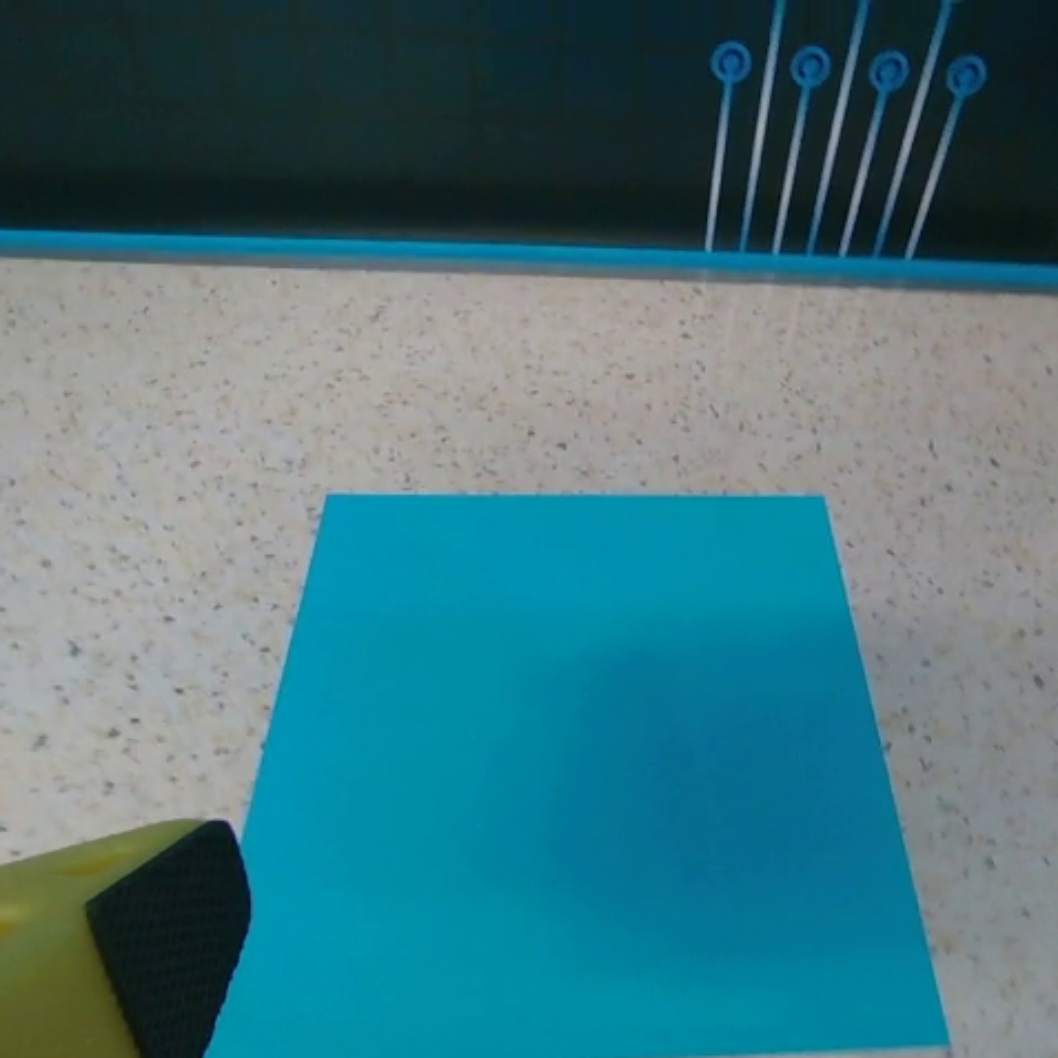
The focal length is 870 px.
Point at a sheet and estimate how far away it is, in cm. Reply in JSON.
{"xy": [582, 777], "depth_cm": 26.1}
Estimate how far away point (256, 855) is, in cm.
24.0
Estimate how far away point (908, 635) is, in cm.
30.2
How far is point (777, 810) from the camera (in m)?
0.258
